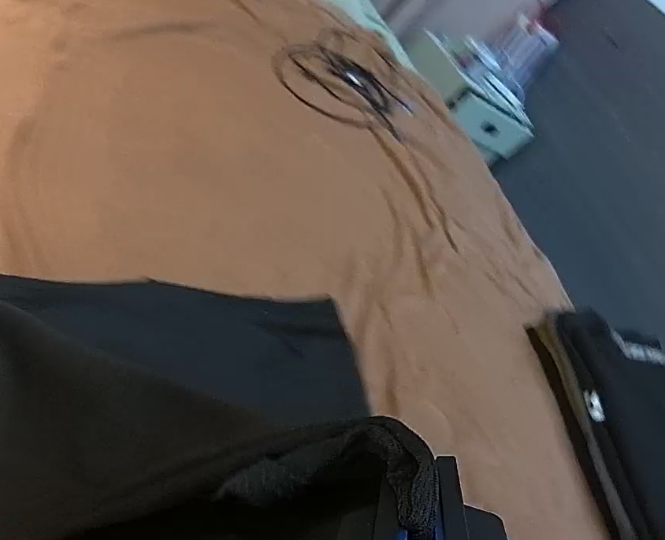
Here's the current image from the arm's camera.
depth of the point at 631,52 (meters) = 1.42
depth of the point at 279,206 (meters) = 0.51
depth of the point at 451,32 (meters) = 1.66
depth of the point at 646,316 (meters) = 1.34
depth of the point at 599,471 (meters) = 0.49
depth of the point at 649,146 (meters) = 1.37
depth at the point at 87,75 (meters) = 0.46
